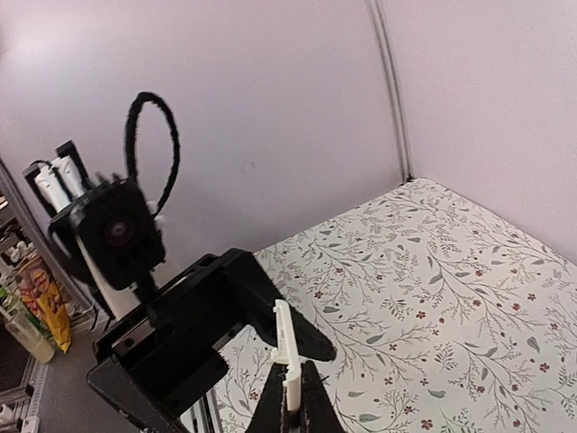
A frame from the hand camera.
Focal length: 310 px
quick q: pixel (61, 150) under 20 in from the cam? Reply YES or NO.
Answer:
YES.
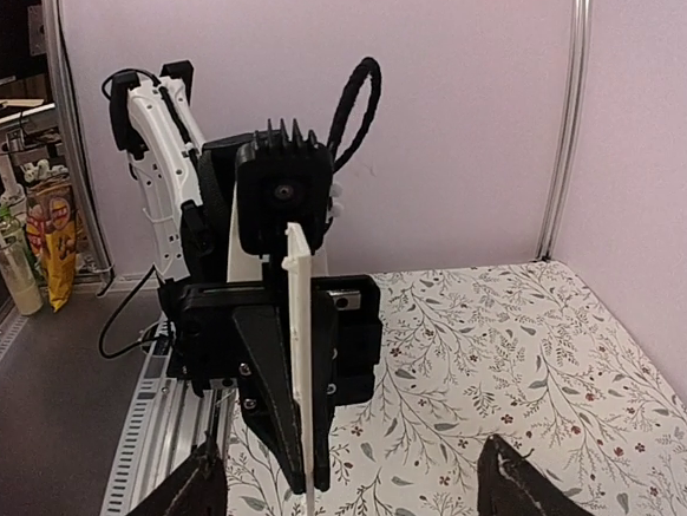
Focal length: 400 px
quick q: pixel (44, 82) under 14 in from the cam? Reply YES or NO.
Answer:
NO.
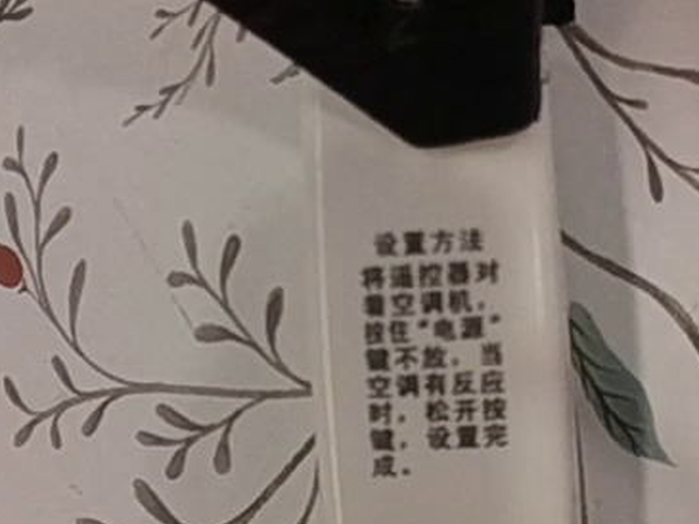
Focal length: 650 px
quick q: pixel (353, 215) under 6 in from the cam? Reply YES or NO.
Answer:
YES.
